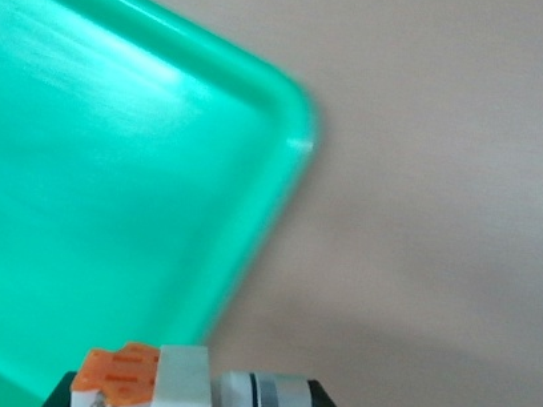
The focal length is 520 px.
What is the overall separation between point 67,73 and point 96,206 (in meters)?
0.072

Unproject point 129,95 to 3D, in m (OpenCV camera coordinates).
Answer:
(-0.073, -0.056, 0.263)

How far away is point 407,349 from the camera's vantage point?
0.279 m

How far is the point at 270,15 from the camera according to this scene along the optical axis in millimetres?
254

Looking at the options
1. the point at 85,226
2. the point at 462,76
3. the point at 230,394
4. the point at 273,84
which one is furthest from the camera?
the point at 85,226

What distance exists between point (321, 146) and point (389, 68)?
0.049 meters

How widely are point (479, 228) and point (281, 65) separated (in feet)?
0.418

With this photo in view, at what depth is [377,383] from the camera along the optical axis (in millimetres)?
284

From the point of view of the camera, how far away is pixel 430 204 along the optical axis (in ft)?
0.871

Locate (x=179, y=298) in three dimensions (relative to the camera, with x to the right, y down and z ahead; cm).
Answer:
(-5.0, 5.1, 27.4)

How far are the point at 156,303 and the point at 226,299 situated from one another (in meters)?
0.040

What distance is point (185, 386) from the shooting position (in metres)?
0.124

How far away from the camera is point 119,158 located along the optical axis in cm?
26.9

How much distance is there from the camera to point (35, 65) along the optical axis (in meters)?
0.264

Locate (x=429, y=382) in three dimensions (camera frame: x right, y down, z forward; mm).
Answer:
(84, 97, 282)

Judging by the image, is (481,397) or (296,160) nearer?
(296,160)

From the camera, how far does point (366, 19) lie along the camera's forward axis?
252mm

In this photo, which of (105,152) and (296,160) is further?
(105,152)

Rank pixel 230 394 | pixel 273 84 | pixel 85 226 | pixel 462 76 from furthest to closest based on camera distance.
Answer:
pixel 85 226 → pixel 462 76 → pixel 273 84 → pixel 230 394

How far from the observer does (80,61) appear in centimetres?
26.2

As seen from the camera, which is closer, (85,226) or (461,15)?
(461,15)

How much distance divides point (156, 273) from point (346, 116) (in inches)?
5.13

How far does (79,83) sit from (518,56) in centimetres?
21.5
